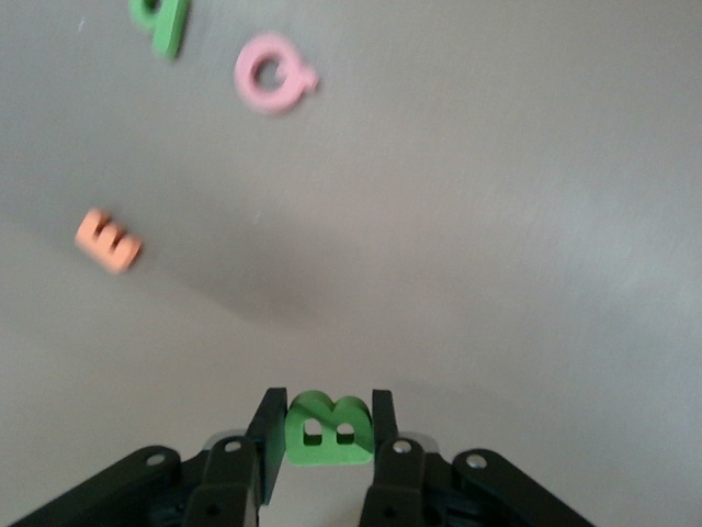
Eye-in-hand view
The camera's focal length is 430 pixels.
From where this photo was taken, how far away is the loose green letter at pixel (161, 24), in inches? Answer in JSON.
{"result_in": 8.0}

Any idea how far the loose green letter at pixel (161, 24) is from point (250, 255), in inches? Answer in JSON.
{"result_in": 4.8}

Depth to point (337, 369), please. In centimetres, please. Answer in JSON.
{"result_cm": 24.8}

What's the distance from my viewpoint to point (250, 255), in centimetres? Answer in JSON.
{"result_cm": 23.6}

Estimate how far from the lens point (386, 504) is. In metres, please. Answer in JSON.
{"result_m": 0.087}

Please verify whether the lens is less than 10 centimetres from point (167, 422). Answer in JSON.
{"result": false}

